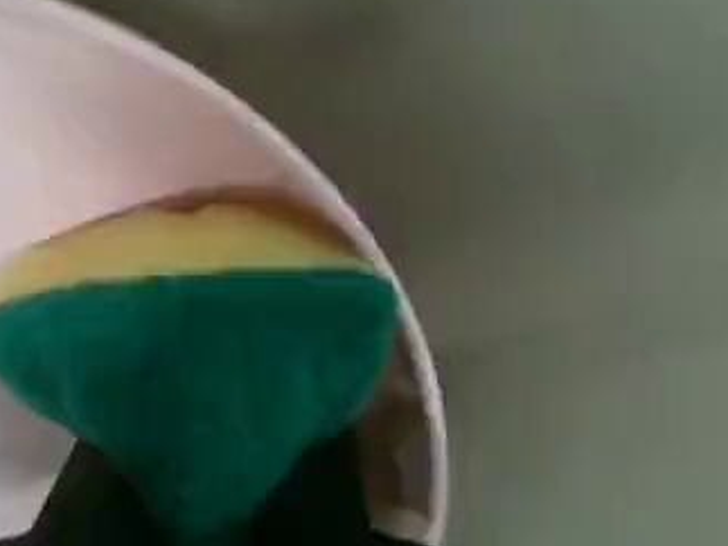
Determine whether the sponge at (188, 344) is located at a distance greater than 9 centimetres from the camera.
(A) No
(B) Yes
-> (B) Yes
What's the 3D distance the surface at (174, 445) to the sponge at (188, 344)? Give it in cm.
-> 1.5 centimetres
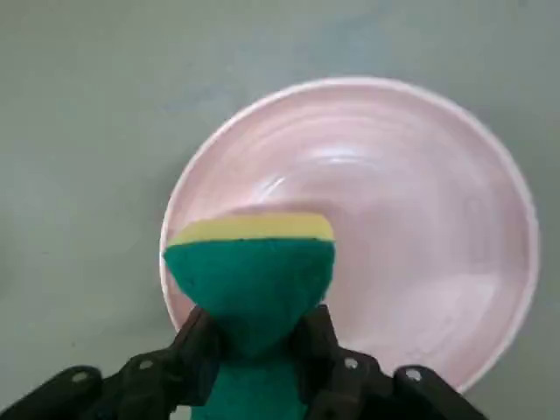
Determine whether the sponge at (249, 266) is located at a distance greater than 7 centimetres from the camera.
(A) Yes
(B) No
-> (A) Yes
What's the 3D distance the sponge at (249, 266) to the surface at (31, 184)?
(A) 24.1 centimetres
(B) 52.0 centimetres
(C) 35.4 centimetres
(D) 16.4 centimetres
-> (D) 16.4 centimetres
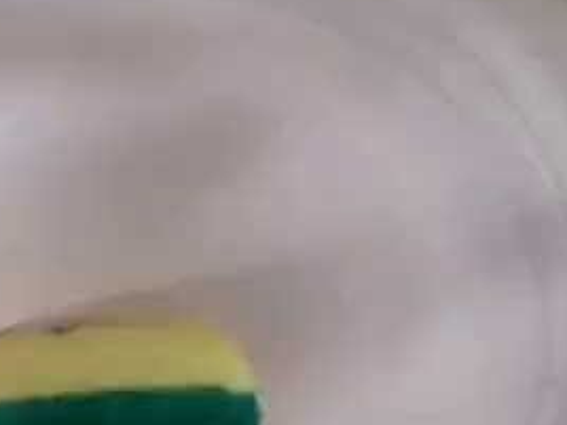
Determine whether the surface at (214, 195) is located at a distance greater than 6 centimetres from the camera.
(A) No
(B) Yes
-> (B) Yes
What's the 3D distance the surface at (248, 195) to the plate at (411, 220)?
(A) 12.6 centimetres
(B) 3.0 centimetres
(C) 6.2 centimetres
(D) 25.8 centimetres
-> (B) 3.0 centimetres
